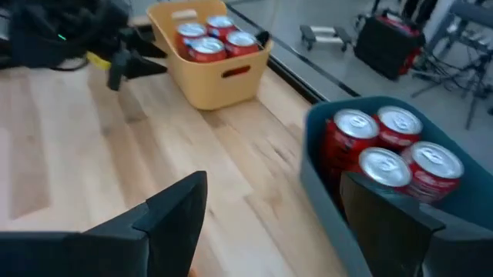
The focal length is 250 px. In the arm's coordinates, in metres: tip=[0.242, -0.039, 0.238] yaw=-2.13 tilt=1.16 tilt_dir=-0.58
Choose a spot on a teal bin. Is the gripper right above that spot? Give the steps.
Teal bin: pixel (457, 221)
Where the gripper would land: below the picture
Offset right in the picture ≈ 0.042 m
Offset up in the picture ≈ -0.034 m (measured parallel to the ground, though from here the point appears above the landing spot)
Picture right, in the arm's axes = (cos(yaw), sin(yaw)) = (cos(-2.13), sin(-2.13)) = (-0.531, -0.848)
Picture up, in the arm's axes = (-sin(yaw), cos(yaw)) = (0.848, -0.531)
Move = offset right · picture right + offset up · picture up = 0.042 · (-0.531, -0.848) + (-0.034) · (0.848, -0.531) = (-0.051, -0.018) m
Target = tip + move = (0.242, -0.039) + (-0.051, -0.018) = (0.191, -0.057) m
Distance to move = √((-0.051)² + (-0.018)²) = 0.054 m
Lined up (within 0.02 m)? 0.054 ≥ 0.02, so no
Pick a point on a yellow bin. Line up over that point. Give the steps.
Yellow bin: pixel (212, 91)
Where the gripper would land: below the picture
Offset right in the picture ≈ -0.071 m
Offset up in the picture ≈ 0.331 m
Picture right, in the arm's axes = (cos(yaw), sin(yaw)) = (cos(-2.13), sin(-2.13)) = (-0.531, -0.848)
Picture up, in the arm's axes = (-sin(yaw), cos(yaw)) = (0.848, -0.531)
Move = offset right · picture right + offset up · picture up = -0.071 · (-0.531, -0.848) + 0.331 · (0.848, -0.531) = (0.318, -0.116) m
Target = tip + move = (0.242, -0.039) + (0.318, -0.116) = (0.560, -0.155) m
Distance to move = √(0.318² + (-0.116)²) = 0.338 m
Lined up before moving (within 0.02 m)? 0.338 ≥ 0.02, so no
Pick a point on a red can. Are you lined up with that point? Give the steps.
Red can: pixel (399, 124)
Where the gripper would land: below the picture
Offset right in the picture ≈ 0.195 m
Offset up in the picture ≈ 0.187 m
Picture right, in the arm's axes = (cos(yaw), sin(yaw)) = (cos(-2.13), sin(-2.13)) = (-0.531, -0.848)
Picture up, in the arm's axes = (-sin(yaw), cos(yaw)) = (0.848, -0.531)
Move = offset right · picture right + offset up · picture up = 0.195 · (-0.531, -0.848) + 0.187 · (0.848, -0.531) = (0.055, -0.265) m
Target = tip + move = (0.242, -0.039) + (0.055, -0.265) = (0.297, -0.304) m
Distance to move = √(0.055² + (-0.265)²) = 0.271 m
Lined up (within 0.02 m)? 0.271 ≥ 0.02, so no
